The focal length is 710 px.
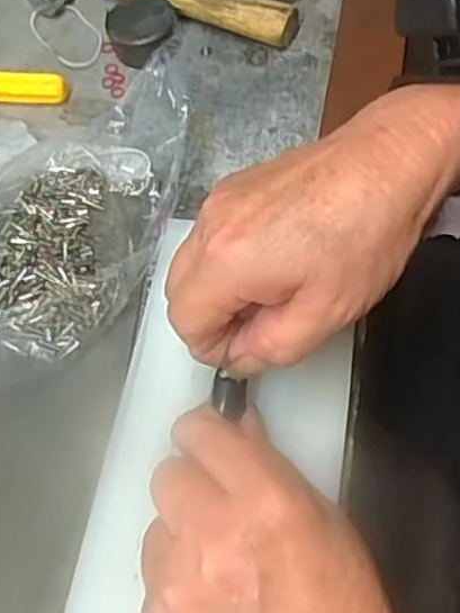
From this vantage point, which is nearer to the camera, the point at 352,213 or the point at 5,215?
the point at 352,213

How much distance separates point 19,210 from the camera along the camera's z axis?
1.145ft

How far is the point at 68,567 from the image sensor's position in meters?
0.288

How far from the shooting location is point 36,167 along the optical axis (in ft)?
1.204

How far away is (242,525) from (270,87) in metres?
0.247

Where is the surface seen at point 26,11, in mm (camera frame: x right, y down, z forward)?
(-122, -179, 432)

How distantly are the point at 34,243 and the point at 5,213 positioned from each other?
0.023 meters

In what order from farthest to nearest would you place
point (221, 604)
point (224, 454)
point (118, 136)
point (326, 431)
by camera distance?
point (118, 136), point (326, 431), point (224, 454), point (221, 604)

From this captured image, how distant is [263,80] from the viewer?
1.258ft

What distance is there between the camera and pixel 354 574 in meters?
0.224

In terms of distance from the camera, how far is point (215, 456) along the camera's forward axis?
0.807ft

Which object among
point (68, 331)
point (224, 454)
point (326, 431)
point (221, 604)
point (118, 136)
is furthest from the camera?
point (118, 136)

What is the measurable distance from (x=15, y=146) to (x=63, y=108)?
0.111 ft

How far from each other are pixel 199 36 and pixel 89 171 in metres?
0.111

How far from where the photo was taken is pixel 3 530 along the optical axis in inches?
11.72

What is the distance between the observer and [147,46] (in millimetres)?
385

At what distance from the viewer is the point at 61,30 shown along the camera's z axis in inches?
16.54

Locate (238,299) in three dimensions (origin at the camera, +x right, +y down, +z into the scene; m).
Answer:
(0.004, -0.003, 0.238)

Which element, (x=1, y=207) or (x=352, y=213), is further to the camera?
(x=1, y=207)

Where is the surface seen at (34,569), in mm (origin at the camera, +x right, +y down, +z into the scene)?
(-73, 99, 289)

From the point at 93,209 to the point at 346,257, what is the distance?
0.545ft

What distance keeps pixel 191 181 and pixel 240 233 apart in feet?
0.446
